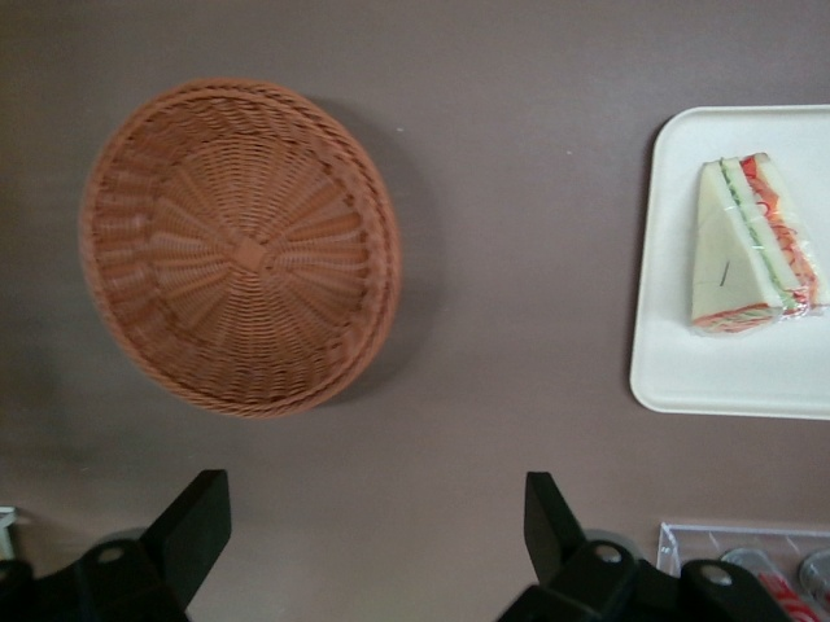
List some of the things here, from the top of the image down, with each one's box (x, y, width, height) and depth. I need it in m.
brown wicker basket: [80, 79, 321, 338], 0.473 m
white rectangular tray: [630, 105, 200, 315], 0.450 m
wrapped sandwich: [691, 153, 139, 180], 0.358 m

